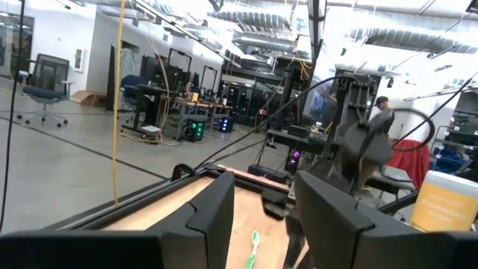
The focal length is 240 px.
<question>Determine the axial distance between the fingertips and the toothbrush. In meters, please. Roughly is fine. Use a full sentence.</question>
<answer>Depth-wise, along the approach, the toothbrush lies in front of the fingers by 0.31 m.</answer>
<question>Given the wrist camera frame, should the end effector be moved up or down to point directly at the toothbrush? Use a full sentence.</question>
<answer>To line up on the toothbrush, the camera view shows the gripper should go down.</answer>
